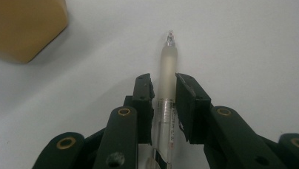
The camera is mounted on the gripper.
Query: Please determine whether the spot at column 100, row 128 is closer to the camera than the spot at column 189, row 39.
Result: Yep.
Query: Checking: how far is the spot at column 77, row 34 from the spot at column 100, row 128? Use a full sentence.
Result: The spot at column 77, row 34 and the spot at column 100, row 128 sit about 7.6 centimetres from each other.
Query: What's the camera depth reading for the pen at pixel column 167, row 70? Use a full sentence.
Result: Measured from the camera, the pen at pixel column 167, row 70 is 9.8 centimetres away.
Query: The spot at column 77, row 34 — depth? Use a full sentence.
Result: From the look of it, the spot at column 77, row 34 is 12.6 centimetres from the camera.
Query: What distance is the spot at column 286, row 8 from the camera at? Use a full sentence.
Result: Looking through the camera, the spot at column 286, row 8 is about 13.9 centimetres away.
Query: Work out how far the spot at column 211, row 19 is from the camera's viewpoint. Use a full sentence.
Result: The camera is separated from the spot at column 211, row 19 by 13.3 centimetres.
